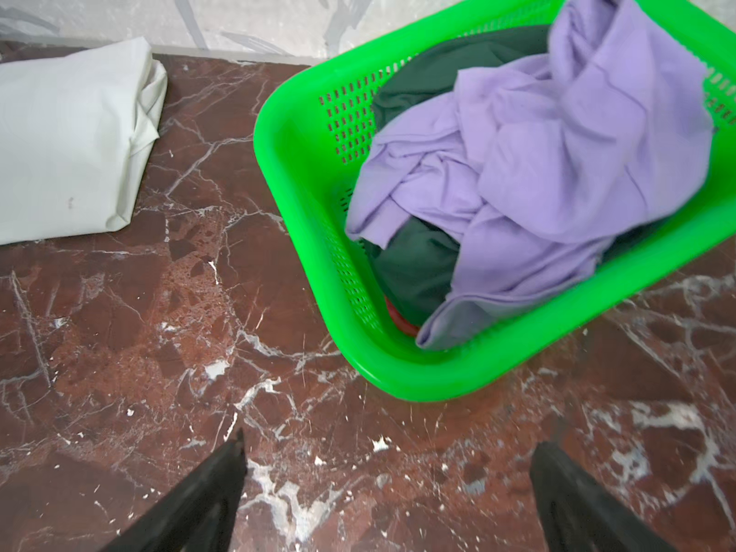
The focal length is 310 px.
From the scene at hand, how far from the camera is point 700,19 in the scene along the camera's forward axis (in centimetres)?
24.2

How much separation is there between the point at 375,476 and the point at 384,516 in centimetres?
2.5

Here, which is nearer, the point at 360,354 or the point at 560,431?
the point at 360,354

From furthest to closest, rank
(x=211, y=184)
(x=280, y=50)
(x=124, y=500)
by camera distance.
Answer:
(x=280, y=50)
(x=211, y=184)
(x=124, y=500)

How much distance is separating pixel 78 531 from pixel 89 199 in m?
0.285

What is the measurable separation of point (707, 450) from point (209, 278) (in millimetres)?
440

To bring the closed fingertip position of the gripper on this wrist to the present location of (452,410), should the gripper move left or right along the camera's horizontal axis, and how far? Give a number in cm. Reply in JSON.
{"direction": "right", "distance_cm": 6.6}

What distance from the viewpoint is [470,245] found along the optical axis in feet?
0.774

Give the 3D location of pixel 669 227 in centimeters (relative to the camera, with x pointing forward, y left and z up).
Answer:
(21.3, -21.8, 3.3)

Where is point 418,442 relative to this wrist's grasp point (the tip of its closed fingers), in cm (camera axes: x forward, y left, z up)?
(15.0, -3.7, -7.3)

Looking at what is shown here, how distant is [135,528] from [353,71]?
0.297 m

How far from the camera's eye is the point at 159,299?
31.7cm

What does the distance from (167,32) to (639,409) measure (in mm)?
711

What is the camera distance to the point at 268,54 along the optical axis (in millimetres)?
464

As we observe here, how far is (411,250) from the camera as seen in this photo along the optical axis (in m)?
0.245

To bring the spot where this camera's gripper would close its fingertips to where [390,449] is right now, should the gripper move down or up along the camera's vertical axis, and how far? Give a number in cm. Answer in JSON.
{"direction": "down", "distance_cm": 7.7}

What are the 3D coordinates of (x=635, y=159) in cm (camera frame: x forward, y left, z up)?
(19.4, -17.4, 7.1)

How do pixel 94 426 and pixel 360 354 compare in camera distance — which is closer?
pixel 360 354

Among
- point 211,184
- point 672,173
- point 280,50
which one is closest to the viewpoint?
point 672,173

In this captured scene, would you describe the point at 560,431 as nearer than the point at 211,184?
Yes

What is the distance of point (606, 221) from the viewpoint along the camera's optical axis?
0.199 m

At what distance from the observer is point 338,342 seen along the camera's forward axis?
0.185 metres

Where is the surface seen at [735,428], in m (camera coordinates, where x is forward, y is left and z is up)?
(0.221, -0.280, -0.109)

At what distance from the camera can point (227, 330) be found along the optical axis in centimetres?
29.7

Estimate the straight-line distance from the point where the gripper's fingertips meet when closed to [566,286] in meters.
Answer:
0.169

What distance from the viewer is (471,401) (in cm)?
25.0

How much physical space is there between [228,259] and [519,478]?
315mm
